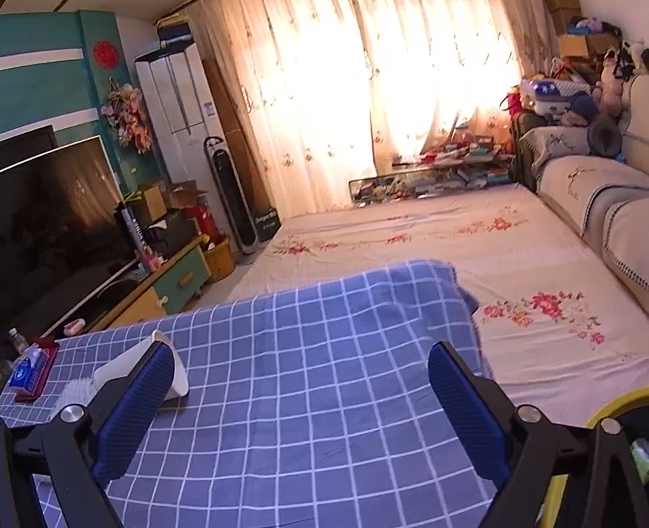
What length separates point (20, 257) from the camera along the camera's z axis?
110.8cm

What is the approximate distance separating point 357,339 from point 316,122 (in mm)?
2506

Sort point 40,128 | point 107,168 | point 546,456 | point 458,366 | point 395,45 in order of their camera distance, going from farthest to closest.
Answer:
point 395,45
point 107,168
point 40,128
point 458,366
point 546,456

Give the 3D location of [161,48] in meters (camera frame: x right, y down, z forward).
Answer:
(-1.212, -1.646, 1.893)

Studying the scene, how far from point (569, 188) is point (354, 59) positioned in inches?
71.49

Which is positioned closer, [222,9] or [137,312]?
[137,312]

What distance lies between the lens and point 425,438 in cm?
20.3

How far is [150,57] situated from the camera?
74.43 inches

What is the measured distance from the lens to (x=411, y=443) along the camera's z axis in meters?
0.203

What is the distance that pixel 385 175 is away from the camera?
235.8 cm

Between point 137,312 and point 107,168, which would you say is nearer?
point 137,312

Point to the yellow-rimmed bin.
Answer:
(648, 420)

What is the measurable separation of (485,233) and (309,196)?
1.635 metres

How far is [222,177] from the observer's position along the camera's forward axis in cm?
223.4

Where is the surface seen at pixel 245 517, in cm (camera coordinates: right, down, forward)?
(-5.0, 17.3, 17.1)

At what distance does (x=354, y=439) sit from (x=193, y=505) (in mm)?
132

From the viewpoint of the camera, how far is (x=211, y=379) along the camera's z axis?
31.1 cm

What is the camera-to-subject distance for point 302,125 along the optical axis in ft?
8.308
